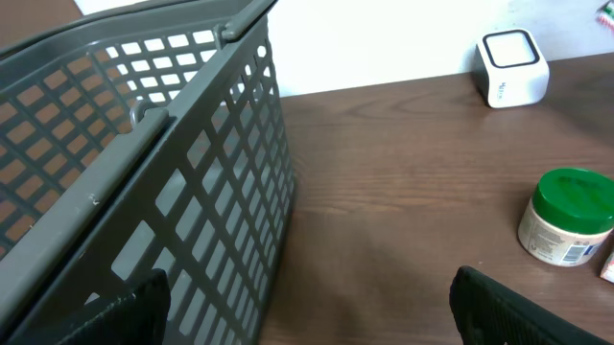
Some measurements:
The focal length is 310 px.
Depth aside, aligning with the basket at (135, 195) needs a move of 7 cm to the left and 1 cm up.
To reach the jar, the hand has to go right.
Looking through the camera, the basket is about 12 cm away.
